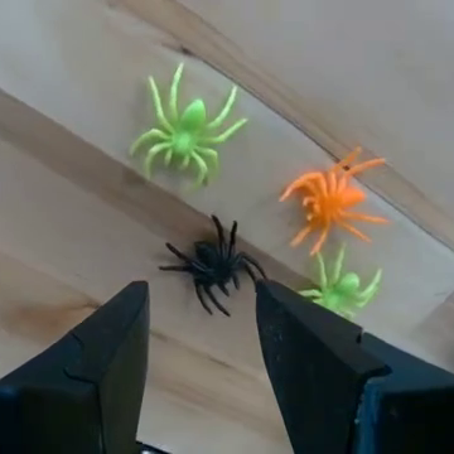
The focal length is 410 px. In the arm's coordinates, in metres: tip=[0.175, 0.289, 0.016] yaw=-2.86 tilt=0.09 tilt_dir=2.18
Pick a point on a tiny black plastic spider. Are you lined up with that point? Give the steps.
Tiny black plastic spider: pixel (215, 266)
Going straight down, the gripper lands at: (199, 249)
Gap right in the image ≈ 0.006 m
Gap up in the image ≈ -0.006 m
Image right, in the arm's axes = (cos(yaw), sin(yaw)) = (cos(-2.86), sin(-2.86)) = (-0.961, -0.278)
Image up, in the arm's axes = (-sin(yaw), cos(yaw)) = (0.278, -0.961)
Move = gap right × image right + gap up × image up = 0.006 × (-0.961, -0.278) + (-0.006) × (0.278, -0.961) = (-0.007, 0.004) m
New position = tip + move = (0.175, 0.289) + (-0.007, 0.004) = (0.168, 0.293) m
Length of the move = √((-0.007)² + 0.004²) = 0.008 m
Lined up (within 0.02 m)? 0.008 < 0.02, so yes
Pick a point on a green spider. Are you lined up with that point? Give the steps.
Green spider: pixel (183, 136)
Going straight down, the gripper lands at: (199, 249)
Gap right in the image ≈ -0.006 m
Gap up in the image ≈ 0.037 m
Image right, in the arm's axes = (cos(yaw), sin(yaw)) = (cos(-2.86), sin(-2.86)) = (-0.961, -0.278)
Image up, in the arm's axes = (-sin(yaw), cos(yaw)) = (0.278, -0.961)
Move = gap right × image right + gap up × image up = -0.006 × (-0.961, -0.278) + 0.037 × (0.278, -0.961) = (0.016, -0.034) m
New position = tip + move = (0.175, 0.289) + (0.016, -0.034) = (0.191, 0.255) m
Length of the move = √(0.016² + (-0.034)²) = 0.038 m
Lined up (within 0.02 m)? 0.038 ≥ 0.02, so no
